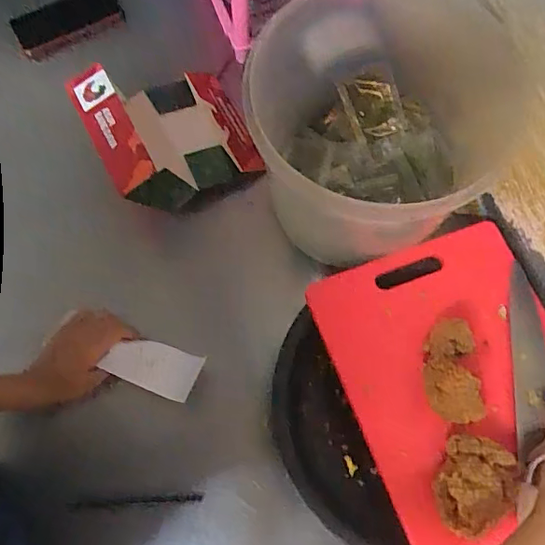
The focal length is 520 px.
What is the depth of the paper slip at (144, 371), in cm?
60.1
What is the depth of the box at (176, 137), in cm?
65.8
